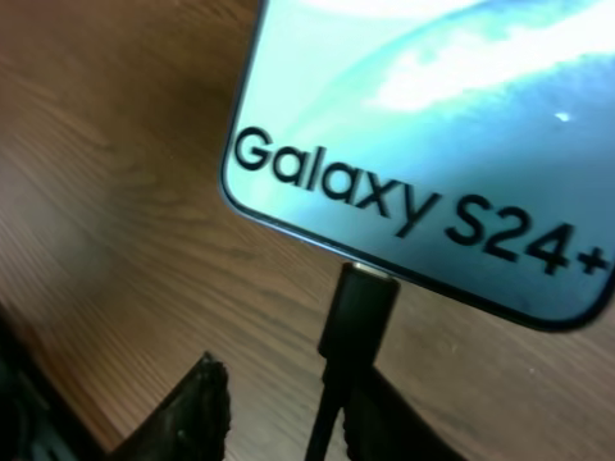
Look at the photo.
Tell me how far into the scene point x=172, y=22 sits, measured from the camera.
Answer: ~370 millimetres.
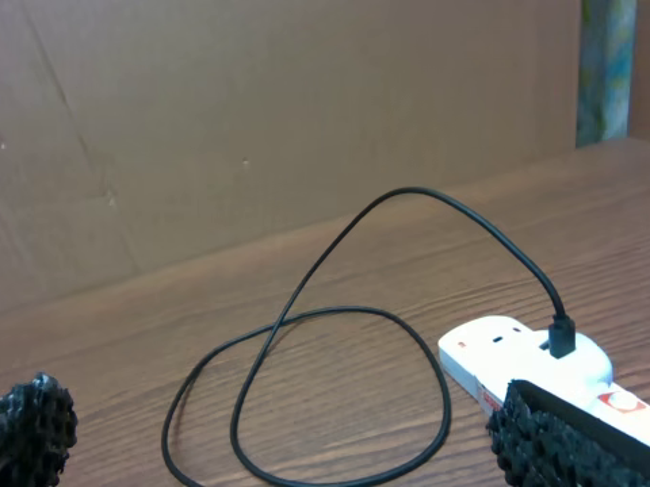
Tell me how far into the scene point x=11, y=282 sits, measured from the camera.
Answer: ~593 millimetres.
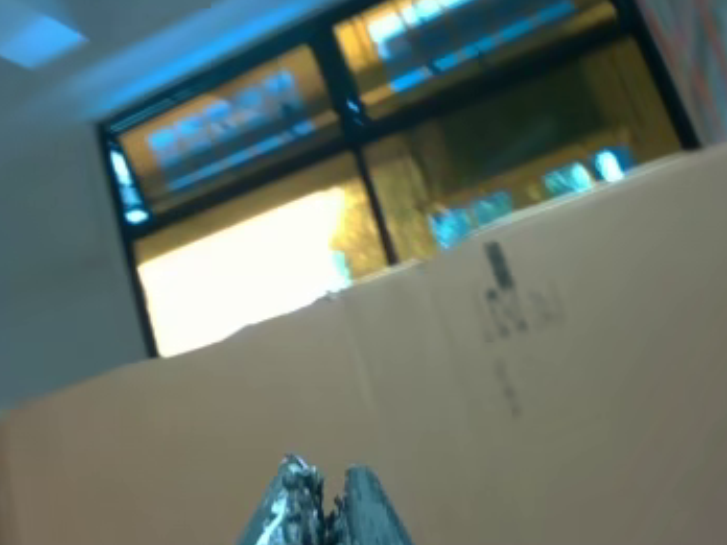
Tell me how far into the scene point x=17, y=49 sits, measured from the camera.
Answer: ~2867 millimetres.
